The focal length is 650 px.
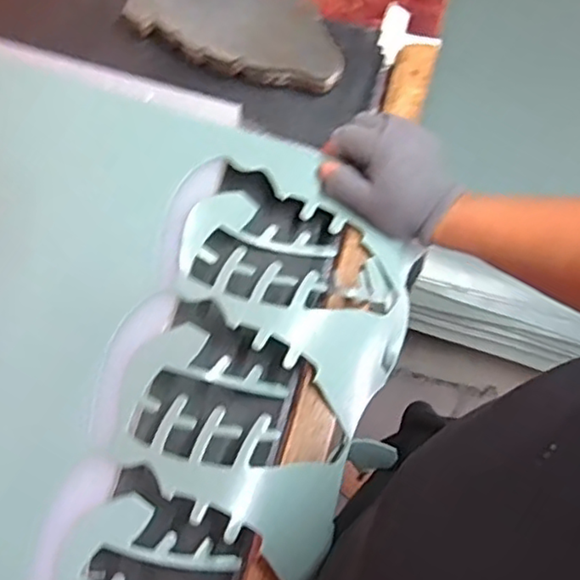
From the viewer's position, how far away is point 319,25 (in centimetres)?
60.8

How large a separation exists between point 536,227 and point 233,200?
0.775 ft

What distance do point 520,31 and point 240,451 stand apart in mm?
1639

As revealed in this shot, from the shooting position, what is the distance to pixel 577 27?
1.740 m

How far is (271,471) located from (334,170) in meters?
0.246

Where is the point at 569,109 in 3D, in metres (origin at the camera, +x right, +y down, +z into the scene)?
(0.778, -0.497, 1.887)

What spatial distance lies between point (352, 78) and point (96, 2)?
25.1 centimetres

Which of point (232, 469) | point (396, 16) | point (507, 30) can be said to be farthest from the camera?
point (507, 30)

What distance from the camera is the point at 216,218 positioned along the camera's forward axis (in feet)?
1.757

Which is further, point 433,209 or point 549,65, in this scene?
point 549,65

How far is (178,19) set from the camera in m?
0.597

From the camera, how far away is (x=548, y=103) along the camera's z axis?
1.881 m

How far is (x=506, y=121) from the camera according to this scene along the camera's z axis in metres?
1.919

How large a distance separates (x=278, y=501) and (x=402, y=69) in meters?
0.399

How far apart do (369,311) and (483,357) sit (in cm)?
95.5

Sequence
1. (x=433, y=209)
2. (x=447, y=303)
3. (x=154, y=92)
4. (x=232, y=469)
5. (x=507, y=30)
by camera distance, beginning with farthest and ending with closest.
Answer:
(x=507, y=30) > (x=447, y=303) > (x=154, y=92) > (x=433, y=209) > (x=232, y=469)

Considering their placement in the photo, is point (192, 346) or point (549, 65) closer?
point (192, 346)

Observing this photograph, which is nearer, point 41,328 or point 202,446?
point 202,446

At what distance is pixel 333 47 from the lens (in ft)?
1.987

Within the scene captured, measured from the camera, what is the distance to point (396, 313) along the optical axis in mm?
536

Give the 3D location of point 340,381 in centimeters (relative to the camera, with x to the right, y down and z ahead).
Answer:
(3.8, 7.0, 48.9)

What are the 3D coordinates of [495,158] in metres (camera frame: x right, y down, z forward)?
(0.604, -0.381, 1.971)

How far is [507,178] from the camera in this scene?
6.589 feet
